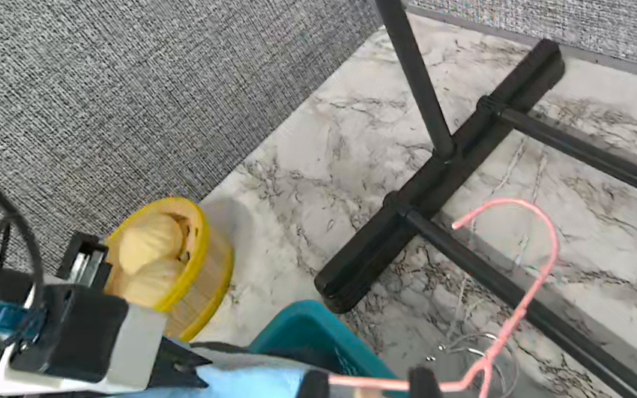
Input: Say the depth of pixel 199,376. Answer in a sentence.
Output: As far as I can tell, pixel 199,376 is 12.8in from the camera.
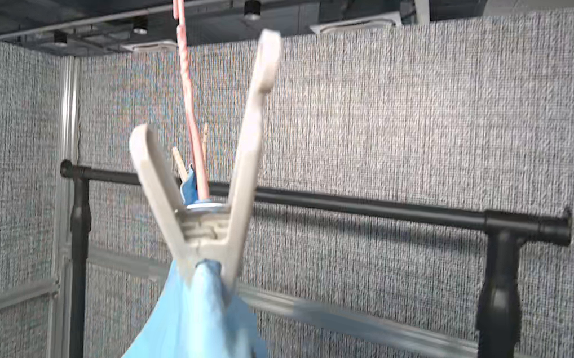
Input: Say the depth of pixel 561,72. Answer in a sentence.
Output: As far as I can tell, pixel 561,72 is 22.4in from the camera.
